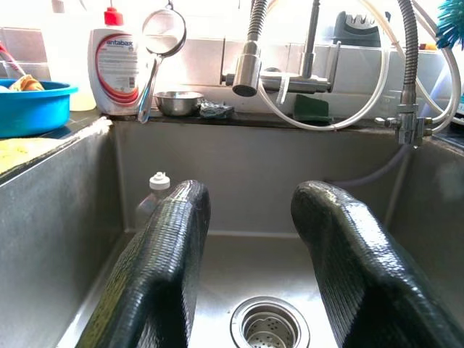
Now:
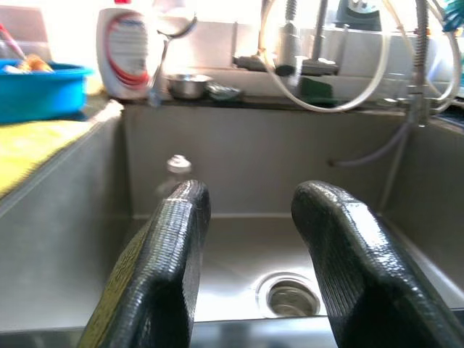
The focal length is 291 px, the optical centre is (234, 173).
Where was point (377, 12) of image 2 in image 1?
[376, 28]
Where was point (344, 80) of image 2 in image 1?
[341, 97]
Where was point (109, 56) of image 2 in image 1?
[99, 74]
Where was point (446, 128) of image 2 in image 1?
[448, 150]
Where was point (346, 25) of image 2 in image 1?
[339, 42]
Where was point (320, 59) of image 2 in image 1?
[311, 76]
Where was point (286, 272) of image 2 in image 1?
[267, 297]
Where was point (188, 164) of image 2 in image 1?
[168, 180]
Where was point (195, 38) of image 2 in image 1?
[187, 55]
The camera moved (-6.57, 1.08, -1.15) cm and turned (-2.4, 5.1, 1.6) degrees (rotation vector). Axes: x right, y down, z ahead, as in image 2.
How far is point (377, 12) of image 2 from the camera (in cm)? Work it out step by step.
Match in image 1: (376, 28)
Lens distortion: small
Without the rotation = (376, 28) rotated by (2.4, -5.1, -1.6) degrees = (344, 15)
Shift in x = 344 − 377 = -33 px
Pixels from centre = 344 − 234 = 110 px
Depth = (focal length × move right − pixels from centre × move ahead) ÷ shift = (291 × (-6.57) − 110 × (-1.15)) ÷ (-33) = (-1911.87 − (-126.5)) ÷ (-33) = -1785.37 ÷ (-33) = 54.1 cm
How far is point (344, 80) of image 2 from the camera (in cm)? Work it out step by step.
Match in image 1: (341, 97)
Lens distortion: small
Without the rotation = (341, 97) rotated by (2.4, -5.1, -1.6) degrees = (311, 84)
Shift in x = 311 − 344 = -33 px
Pixels from centre = 311 − 234 = 77 px
Depth = (focal length × move right − pixels from centre × move ahead) ÷ shift = (291 × (-6.57) − 77 × (-1.15)) ÷ (-33) = (-1911.87 − (-88.55)) ÷ (-33) = -1823.32 ÷ (-33) = 55.3 cm
